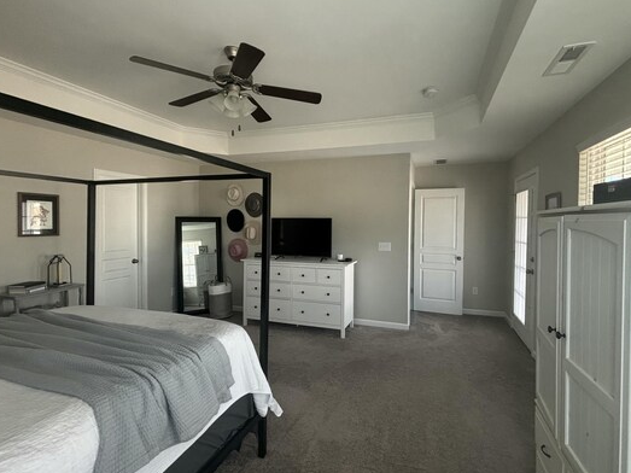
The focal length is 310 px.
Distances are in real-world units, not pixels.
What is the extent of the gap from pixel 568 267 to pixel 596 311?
258 mm

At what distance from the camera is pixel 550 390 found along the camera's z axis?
1446 mm

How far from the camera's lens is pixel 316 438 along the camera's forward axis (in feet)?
6.90

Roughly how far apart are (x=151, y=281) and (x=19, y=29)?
9.98 feet

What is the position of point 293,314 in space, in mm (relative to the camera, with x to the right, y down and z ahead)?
(-268, 1027, 4126)

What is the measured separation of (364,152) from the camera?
13.1ft

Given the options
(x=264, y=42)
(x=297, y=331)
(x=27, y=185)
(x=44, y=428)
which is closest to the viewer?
(x=44, y=428)

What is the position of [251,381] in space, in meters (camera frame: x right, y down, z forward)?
(-0.37, 0.87, 1.89)

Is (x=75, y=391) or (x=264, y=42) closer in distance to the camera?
(x=75, y=391)

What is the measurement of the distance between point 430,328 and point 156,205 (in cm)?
417

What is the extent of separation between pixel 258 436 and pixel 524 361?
283cm

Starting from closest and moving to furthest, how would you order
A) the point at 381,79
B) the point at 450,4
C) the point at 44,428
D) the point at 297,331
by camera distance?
the point at 44,428, the point at 450,4, the point at 381,79, the point at 297,331

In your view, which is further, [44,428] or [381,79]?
[381,79]

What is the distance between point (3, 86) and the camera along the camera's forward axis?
253cm

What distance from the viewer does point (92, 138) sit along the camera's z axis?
139 inches

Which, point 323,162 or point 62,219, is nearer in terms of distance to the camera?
point 62,219

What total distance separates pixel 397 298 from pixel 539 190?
210 cm

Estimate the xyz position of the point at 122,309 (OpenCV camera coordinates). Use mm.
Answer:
(-1357, 513, 2278)

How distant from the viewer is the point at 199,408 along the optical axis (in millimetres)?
1442

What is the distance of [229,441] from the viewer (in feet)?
5.73

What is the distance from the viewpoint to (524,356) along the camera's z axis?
3261 millimetres

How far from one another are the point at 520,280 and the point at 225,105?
4027 millimetres

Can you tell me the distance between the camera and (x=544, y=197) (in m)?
2.96
